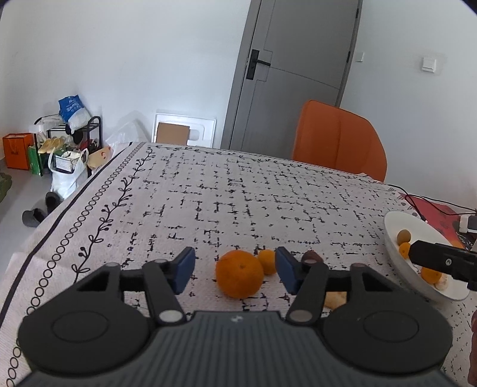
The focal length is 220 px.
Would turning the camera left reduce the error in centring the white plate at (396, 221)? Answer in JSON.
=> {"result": "no"}
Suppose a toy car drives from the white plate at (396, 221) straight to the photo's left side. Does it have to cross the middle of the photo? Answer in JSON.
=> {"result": "yes"}
